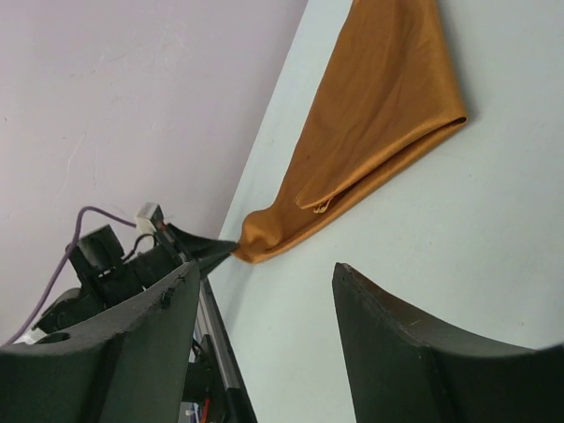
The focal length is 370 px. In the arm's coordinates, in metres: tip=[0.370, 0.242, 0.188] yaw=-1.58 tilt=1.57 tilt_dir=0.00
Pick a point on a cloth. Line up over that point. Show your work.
Cloth: pixel (388, 102)
Where the gripper would land: (518, 342)
Offset right in the image ≈ -0.009 m
Offset up in the image ≈ 0.243 m
Image right, in the arm's axes = (cos(yaw), sin(yaw)) = (cos(-1.58), sin(-1.58)) = (-0.009, -1.000)
Image up, in the arm's axes = (-sin(yaw), cos(yaw)) = (1.000, -0.009)
Move = offset right × image right + offset up × image up = -0.009 × (-0.009, -1.000) + 0.243 × (1.000, -0.009) = (0.243, 0.007) m
Target = tip + move = (0.370, 0.242) + (0.243, 0.007) = (0.613, 0.249) m
Distance to move = √(0.243² + 0.007²) = 0.243 m
Lined up already (within 0.02 m)? 0.243 ≥ 0.02, so no
